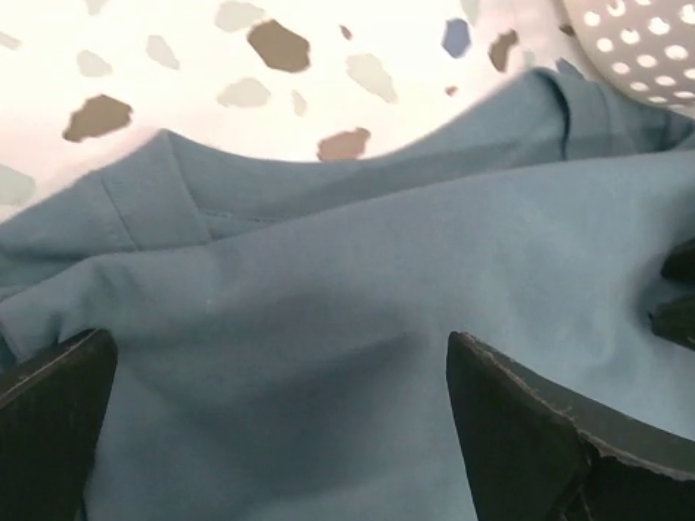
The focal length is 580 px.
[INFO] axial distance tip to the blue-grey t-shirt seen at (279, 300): 0.014 meters
